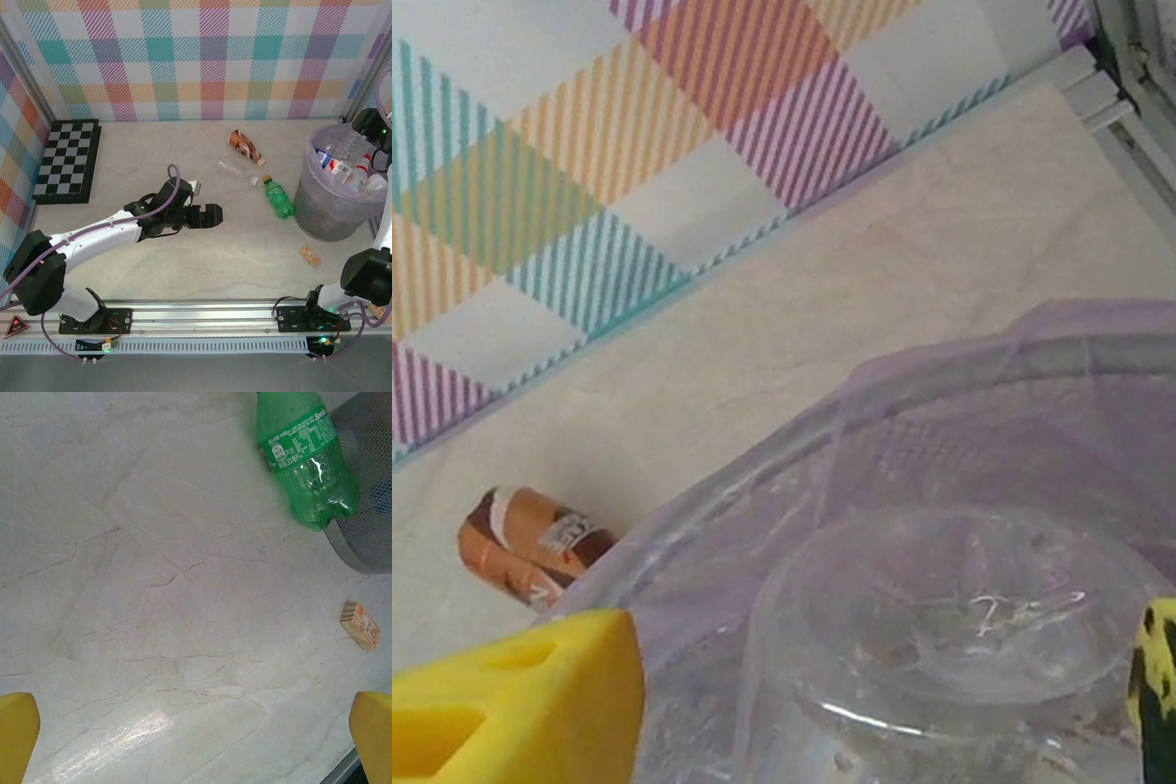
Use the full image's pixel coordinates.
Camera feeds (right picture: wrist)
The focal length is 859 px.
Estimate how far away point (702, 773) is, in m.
0.190
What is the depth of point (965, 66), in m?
0.553
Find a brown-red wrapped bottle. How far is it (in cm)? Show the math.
Location: (530, 541)
Opposite edges: (504, 591), (557, 501)
Span in pixels = √((557 − 504)² + (591 − 501)²) = 104 px
Physical span ≈ 5.7 cm
Depth = focal length × physical span / span in pixels = 859 × 5.7 / 104 = 47.1 cm
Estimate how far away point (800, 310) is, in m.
0.549
